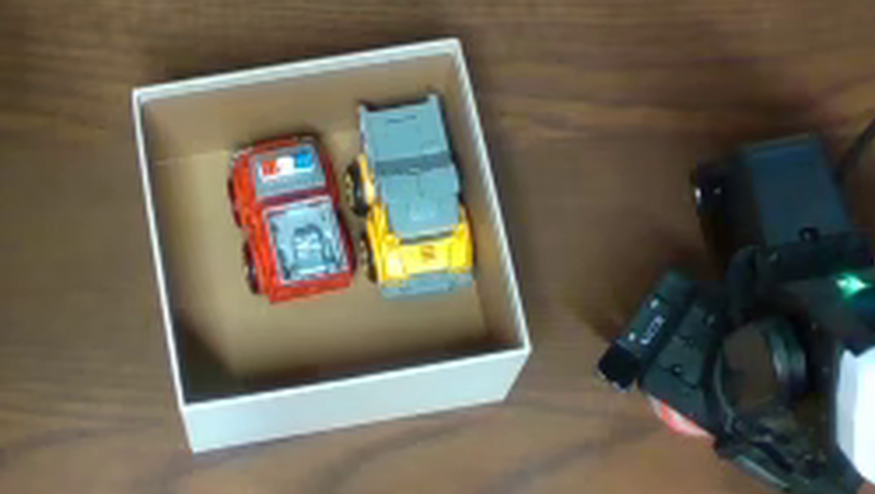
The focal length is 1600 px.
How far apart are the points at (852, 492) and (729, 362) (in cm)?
11.4
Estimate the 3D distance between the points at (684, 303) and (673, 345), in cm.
3.4
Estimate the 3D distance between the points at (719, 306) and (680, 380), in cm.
4.3
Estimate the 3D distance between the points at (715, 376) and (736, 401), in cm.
3.2
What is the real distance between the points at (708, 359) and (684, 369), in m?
0.014
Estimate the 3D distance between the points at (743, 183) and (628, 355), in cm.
15.0
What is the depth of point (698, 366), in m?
0.801
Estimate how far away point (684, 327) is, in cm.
80.5
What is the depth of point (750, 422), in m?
0.749
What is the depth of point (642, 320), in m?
0.828
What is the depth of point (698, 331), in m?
0.805
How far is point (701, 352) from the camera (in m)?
0.802
